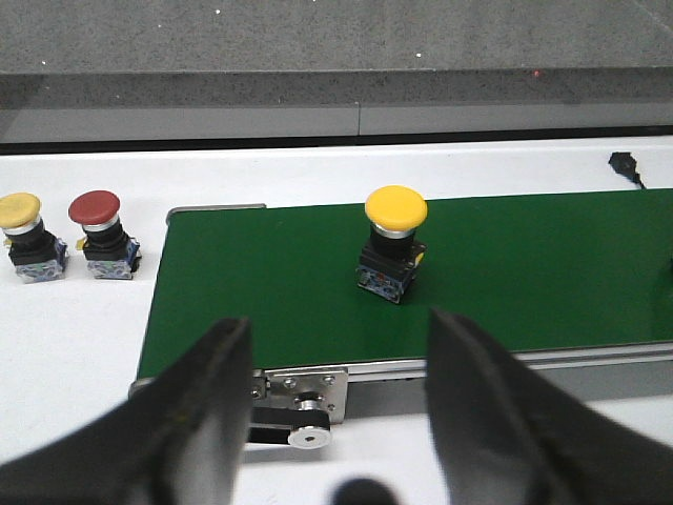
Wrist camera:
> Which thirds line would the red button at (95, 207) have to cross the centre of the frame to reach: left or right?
right
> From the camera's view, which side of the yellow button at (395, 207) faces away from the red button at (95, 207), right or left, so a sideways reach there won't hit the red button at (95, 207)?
right
